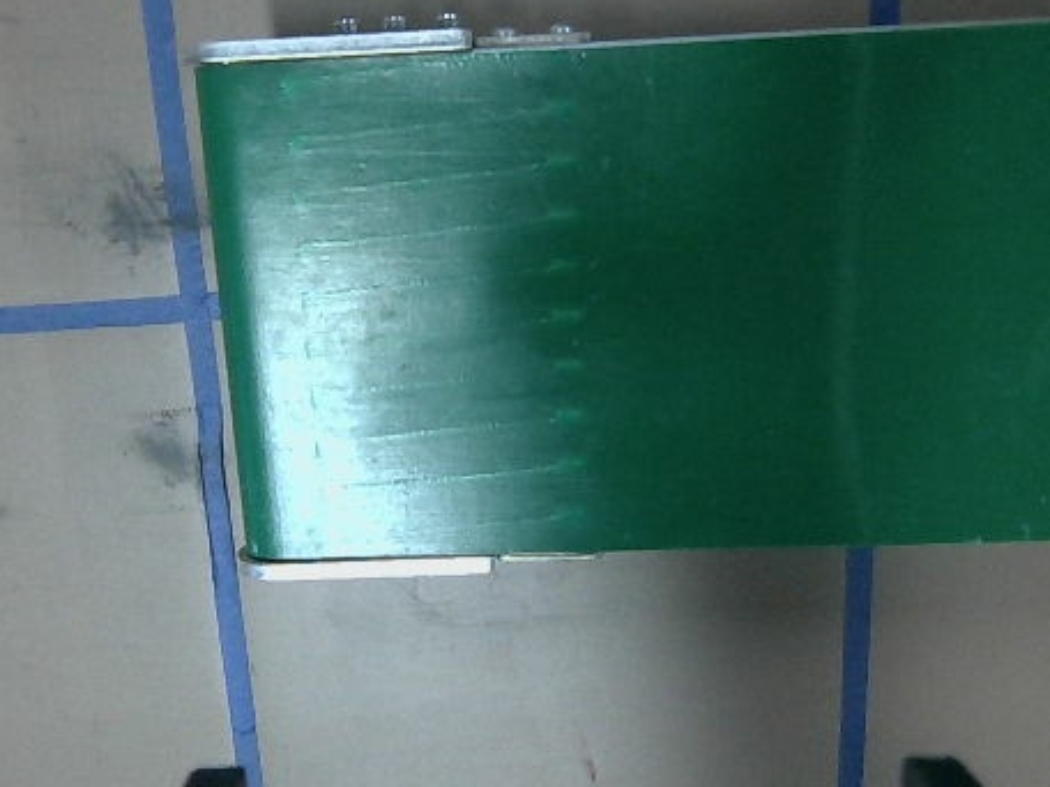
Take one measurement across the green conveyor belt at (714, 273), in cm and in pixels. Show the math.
Physical span ≈ 14.9 cm
Endpoints: (705, 42), (725, 543)
Span in pixels = √((725 - 705)² + (543 - 42)²) = 501 px
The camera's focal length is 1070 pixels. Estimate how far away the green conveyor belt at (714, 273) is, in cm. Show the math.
Depth = focal length · physical span / span in pixels = 1070 · 14.9 / 501 = 31.8 cm
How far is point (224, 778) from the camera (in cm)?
14.1
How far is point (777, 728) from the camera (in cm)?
42.1
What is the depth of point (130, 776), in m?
0.440
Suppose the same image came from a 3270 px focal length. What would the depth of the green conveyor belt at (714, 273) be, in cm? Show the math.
Depth = focal length · physical span / span in pixels = 3270 · 14.9 / 501 = 97.3 cm
